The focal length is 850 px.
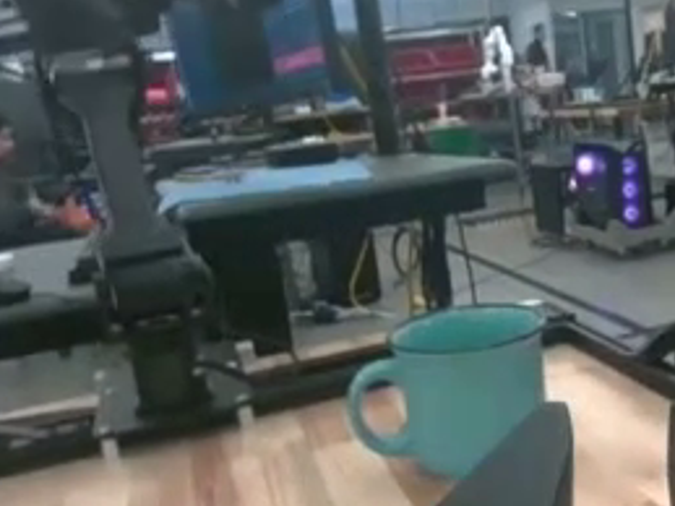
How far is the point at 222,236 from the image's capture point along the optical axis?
1107 millimetres

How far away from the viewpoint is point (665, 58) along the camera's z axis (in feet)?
15.871

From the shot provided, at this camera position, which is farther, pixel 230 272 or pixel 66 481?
pixel 230 272

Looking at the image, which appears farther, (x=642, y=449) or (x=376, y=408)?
(x=376, y=408)

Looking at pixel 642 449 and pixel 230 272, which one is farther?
pixel 230 272

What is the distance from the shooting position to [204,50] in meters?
1.366

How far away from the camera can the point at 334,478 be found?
61.3 cm

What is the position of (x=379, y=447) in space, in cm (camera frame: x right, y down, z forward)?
(3.1, 13.6, 60.0)

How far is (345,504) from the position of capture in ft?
1.866

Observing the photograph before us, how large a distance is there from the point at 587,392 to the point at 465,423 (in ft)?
0.571

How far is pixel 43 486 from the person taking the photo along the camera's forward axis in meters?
0.705

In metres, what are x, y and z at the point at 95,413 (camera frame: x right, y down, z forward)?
(-0.203, 0.141, 0.799)

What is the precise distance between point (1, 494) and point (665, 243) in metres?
4.503

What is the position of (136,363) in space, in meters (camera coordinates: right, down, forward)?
(-0.161, 0.094, 0.762)

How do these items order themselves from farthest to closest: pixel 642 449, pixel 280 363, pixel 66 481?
pixel 280 363 > pixel 66 481 > pixel 642 449

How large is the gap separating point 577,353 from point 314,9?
0.507m

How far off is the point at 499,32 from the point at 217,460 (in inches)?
207.04

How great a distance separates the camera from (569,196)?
515.4 cm

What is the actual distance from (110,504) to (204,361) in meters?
0.197

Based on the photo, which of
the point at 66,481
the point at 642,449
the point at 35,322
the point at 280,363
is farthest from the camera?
the point at 35,322

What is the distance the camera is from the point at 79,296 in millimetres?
1090

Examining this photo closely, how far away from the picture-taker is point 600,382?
69.4 centimetres

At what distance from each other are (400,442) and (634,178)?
4395 millimetres
